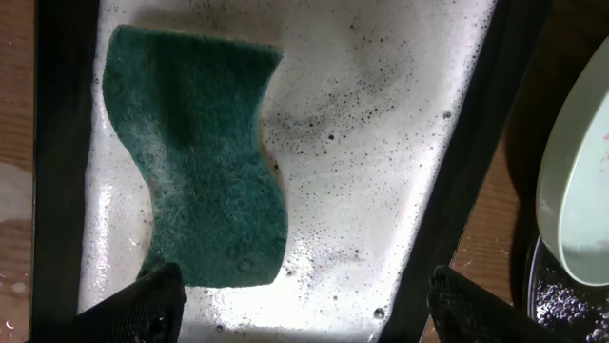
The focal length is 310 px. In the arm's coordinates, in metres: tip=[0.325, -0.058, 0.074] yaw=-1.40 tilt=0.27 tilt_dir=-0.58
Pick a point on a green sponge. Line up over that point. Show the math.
Green sponge: pixel (186, 80)
Where the gripper would land: (281, 202)
Offset right in the picture ~ -0.039 m
Offset up in the picture ~ 0.061 m
Picture right, in the arm's axes = (cos(yaw), sin(yaw)) = (cos(-1.40), sin(-1.40)) = (0.170, -0.985)
Picture up, in the arm's axes = (-sin(yaw), cos(yaw)) = (0.985, 0.170)
Move = offset right * picture right + offset up * picture up = -0.039 * (0.170, -0.985) + 0.061 * (0.985, 0.170) = (0.053, 0.049) m
Goal = tip + move = (0.325, -0.058) + (0.053, 0.049) = (0.378, -0.009) m
Distance to move = sqrt(0.053**2 + 0.049**2) = 0.072 m
Lined up before moving (within 0.02 m)? 0.072 >= 0.02, so no
